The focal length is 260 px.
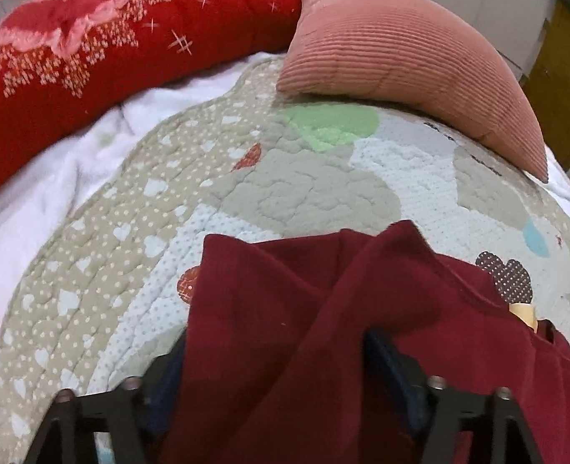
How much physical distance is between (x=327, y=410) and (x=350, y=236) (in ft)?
0.272

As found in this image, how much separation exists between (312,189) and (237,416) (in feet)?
0.473

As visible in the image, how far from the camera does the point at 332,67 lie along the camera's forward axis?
0.194 metres

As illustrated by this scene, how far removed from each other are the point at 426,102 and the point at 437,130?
33 mm

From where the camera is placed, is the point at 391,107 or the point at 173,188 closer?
the point at 173,188

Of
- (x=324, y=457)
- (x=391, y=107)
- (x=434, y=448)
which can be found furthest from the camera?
(x=391, y=107)

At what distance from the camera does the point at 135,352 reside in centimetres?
10.3

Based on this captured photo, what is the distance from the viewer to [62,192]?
145 millimetres

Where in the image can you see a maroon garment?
(318, 321)

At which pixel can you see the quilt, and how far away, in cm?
(118, 259), 12.9 cm

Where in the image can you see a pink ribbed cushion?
(402, 54)

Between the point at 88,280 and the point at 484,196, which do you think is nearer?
the point at 88,280

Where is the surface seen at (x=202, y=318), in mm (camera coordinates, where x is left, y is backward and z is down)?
(32, -91, 33)

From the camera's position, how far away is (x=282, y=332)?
94 millimetres

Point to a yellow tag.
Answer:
(522, 313)

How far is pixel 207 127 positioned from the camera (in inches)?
8.04

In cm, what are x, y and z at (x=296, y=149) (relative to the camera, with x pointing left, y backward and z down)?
(-0.9, -19.8, -6.6)

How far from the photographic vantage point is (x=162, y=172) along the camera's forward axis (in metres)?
0.170

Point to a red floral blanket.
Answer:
[89,50]

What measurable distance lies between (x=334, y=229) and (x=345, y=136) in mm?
99

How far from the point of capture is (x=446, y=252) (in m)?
0.158

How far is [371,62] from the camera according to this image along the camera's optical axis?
0.191 metres
